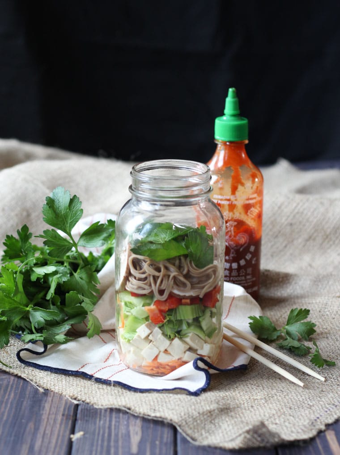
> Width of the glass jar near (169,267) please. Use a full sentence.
A gripper closing on the glass jar near (169,267) needs an opening of about 0.091 m.
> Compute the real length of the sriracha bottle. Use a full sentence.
Lengthwise, the sriracha bottle comes in at around 0.212 m.
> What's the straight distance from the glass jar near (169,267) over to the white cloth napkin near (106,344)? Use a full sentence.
The vector from the glass jar near (169,267) to the white cloth napkin near (106,344) has a length of 0.129 m.
